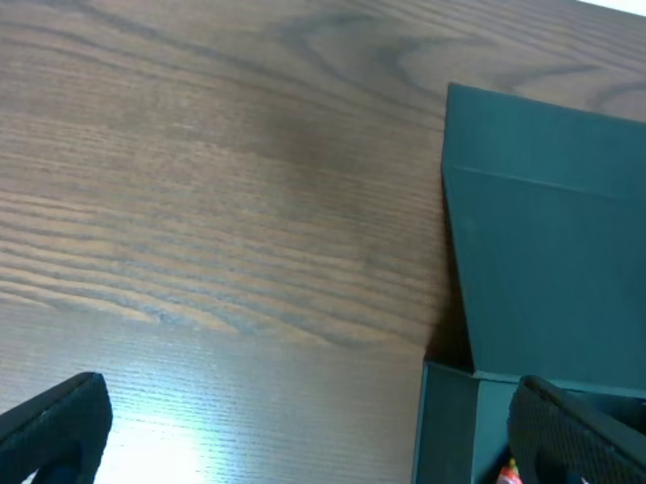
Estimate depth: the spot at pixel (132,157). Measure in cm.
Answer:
~33.7 centimetres
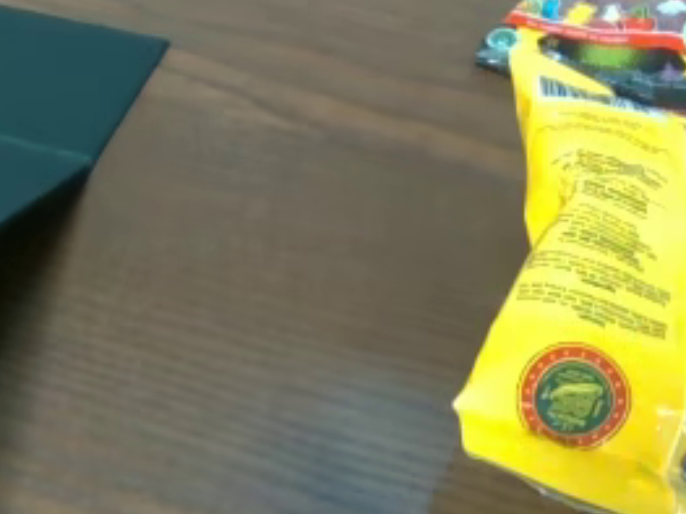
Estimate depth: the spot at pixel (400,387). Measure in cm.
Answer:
~25.7 centimetres
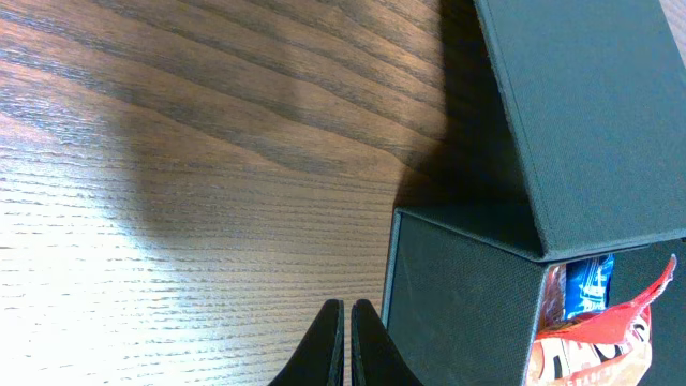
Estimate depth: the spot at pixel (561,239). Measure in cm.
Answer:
~11.2 centimetres
